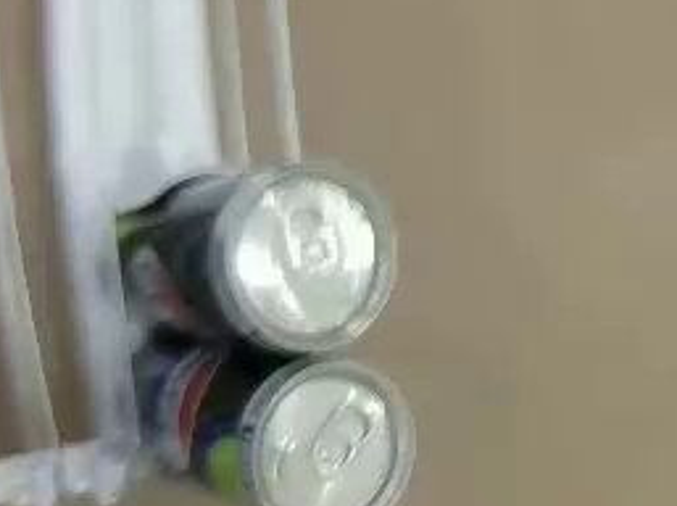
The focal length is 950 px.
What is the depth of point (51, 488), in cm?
35.9
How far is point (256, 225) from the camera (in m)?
0.260
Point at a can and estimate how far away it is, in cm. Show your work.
Position in the image: (277, 259)
Endpoints: (256, 172), (256, 343)
Span in the image = 343 − 172 = 171 px
Actual span ≈ 4.8 cm
Distance = focal length × actual span ÷ span in the image = 950 × 4.8 ÷ 171 = 26.7 cm
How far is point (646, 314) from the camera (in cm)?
55.7
